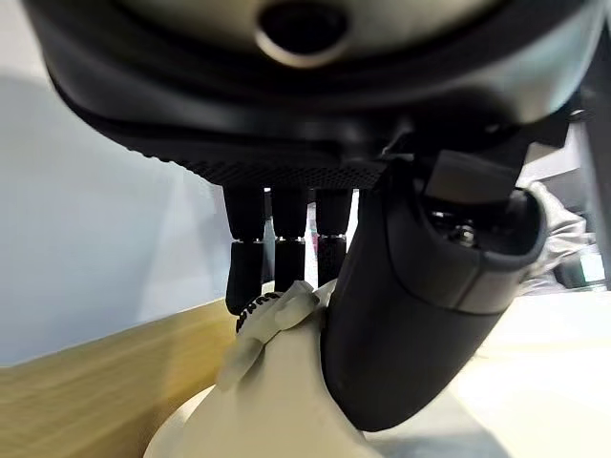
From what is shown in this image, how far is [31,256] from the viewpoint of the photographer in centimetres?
16.9

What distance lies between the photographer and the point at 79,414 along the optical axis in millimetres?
129

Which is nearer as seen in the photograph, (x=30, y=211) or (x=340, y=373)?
(x=340, y=373)

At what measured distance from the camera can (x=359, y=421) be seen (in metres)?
0.09

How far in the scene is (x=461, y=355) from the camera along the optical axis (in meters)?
0.07

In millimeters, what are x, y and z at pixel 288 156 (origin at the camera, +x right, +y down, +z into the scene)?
(-7, -19, 65)

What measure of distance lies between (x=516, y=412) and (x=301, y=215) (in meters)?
0.12

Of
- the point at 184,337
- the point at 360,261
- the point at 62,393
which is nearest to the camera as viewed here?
the point at 360,261

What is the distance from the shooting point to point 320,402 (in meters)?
0.08

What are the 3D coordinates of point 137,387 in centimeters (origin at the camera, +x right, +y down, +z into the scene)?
(-9.4, 7.6, 15.2)

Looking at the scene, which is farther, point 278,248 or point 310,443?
point 278,248

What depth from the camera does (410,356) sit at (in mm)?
67

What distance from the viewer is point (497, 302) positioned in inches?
2.42

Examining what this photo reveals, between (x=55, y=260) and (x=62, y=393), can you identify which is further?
(x=55, y=260)

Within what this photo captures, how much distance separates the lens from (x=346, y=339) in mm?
75

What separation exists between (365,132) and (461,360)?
5.8 cm

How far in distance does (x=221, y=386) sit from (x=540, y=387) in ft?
0.44

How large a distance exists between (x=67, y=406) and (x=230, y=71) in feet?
0.52

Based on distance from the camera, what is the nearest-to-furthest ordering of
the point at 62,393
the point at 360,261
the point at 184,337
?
the point at 360,261, the point at 62,393, the point at 184,337

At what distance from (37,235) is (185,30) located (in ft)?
0.65

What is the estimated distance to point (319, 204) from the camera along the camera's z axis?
0.15m

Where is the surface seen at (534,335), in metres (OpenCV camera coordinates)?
(0.121, 0.052, 0.164)

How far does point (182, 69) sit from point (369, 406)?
0.09 m
